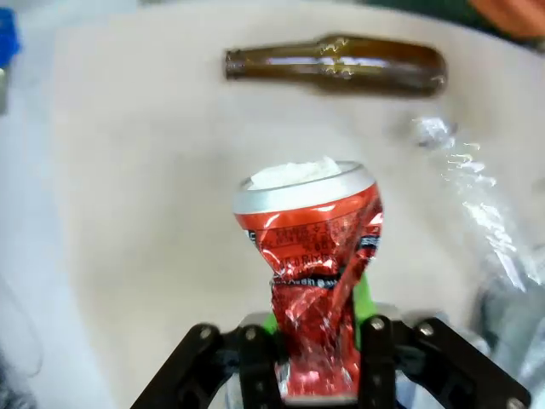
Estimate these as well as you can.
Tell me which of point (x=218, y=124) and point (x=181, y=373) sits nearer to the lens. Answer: Point (x=181, y=373)
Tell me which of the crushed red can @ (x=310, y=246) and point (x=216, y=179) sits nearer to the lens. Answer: The crushed red can @ (x=310, y=246)
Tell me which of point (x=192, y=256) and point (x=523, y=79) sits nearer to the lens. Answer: Point (x=192, y=256)
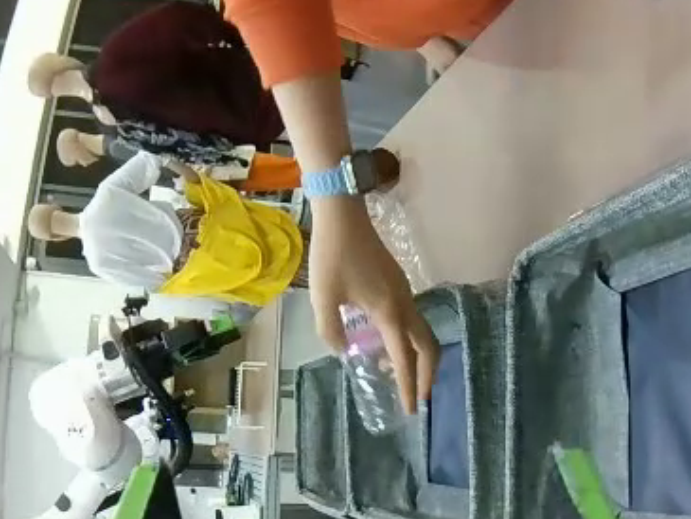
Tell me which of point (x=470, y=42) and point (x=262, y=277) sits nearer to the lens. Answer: Point (x=470, y=42)
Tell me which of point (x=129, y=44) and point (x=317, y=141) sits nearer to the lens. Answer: Point (x=317, y=141)
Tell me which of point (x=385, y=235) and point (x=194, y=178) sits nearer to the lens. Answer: Point (x=385, y=235)
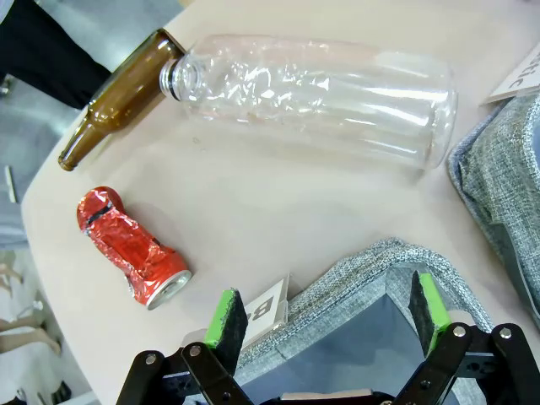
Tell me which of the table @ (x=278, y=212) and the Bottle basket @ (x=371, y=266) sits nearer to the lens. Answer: The Bottle basket
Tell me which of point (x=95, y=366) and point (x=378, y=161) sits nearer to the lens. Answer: Point (x=378, y=161)
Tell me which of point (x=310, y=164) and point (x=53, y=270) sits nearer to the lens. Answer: Point (x=310, y=164)
